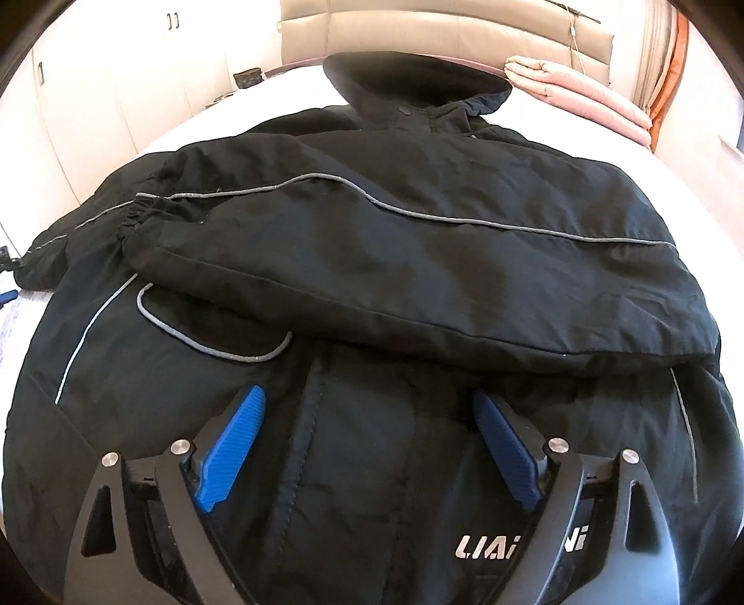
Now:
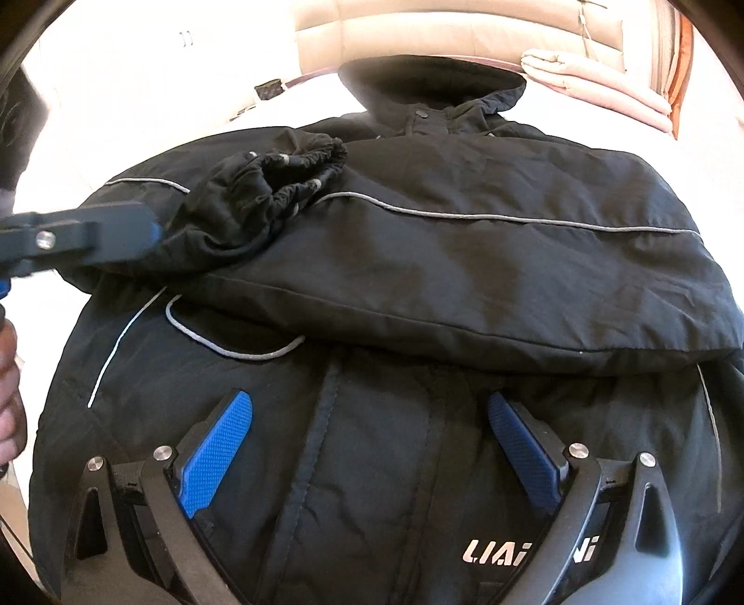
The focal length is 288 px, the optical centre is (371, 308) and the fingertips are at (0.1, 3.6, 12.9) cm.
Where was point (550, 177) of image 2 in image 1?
[532, 184]
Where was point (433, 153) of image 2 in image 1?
[417, 152]
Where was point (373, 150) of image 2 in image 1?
[358, 143]
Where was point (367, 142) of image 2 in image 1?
[350, 134]
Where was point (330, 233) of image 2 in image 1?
[316, 226]
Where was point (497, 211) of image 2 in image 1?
[480, 216]
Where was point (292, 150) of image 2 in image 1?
[278, 139]
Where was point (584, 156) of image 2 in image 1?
[565, 165]
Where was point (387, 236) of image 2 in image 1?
[374, 233]
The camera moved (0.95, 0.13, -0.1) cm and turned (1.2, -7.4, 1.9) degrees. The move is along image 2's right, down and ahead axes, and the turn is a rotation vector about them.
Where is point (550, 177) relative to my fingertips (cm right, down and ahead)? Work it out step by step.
Same point in image 1: (532, 184)
Lens distortion: too large to triangulate
Depth: about 15.1 cm
Right of the camera: about 12.1 cm
Down from the camera: about -8.9 cm
Offset = (right, down, depth) - fingertips = (12.1, -8.9, 15.1) - (0.1, 3.6, 12.9) = (12.0, -12.5, 2.2) cm
Is that point where the fingertips would close? no
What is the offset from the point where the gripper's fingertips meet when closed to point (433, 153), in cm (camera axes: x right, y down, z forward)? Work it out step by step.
Same point in image 1: (417, 152)
Lens distortion: too large to triangulate
Depth: about 17.3 cm
Right of the camera: about 4.3 cm
Down from the camera: about -10.6 cm
Offset = (right, down, depth) - fingertips = (4.3, -10.6, 17.3) - (0.1, 3.6, 12.9) = (4.2, -14.2, 4.4) cm
Is that point where the fingertips would close? no
